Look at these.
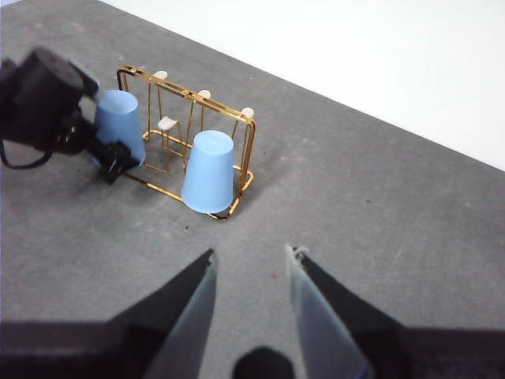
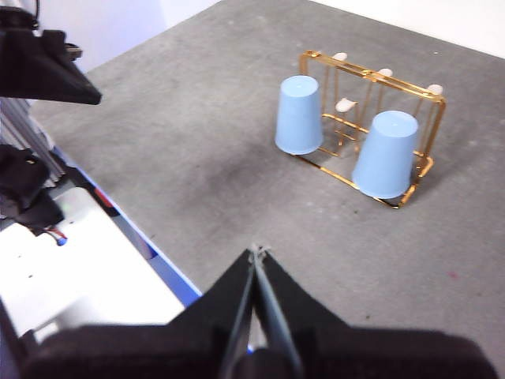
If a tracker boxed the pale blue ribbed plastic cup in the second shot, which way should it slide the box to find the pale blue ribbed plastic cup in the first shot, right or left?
left
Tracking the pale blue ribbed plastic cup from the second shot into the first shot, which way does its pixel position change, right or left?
left
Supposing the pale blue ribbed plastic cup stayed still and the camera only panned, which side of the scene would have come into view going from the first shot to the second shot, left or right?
left
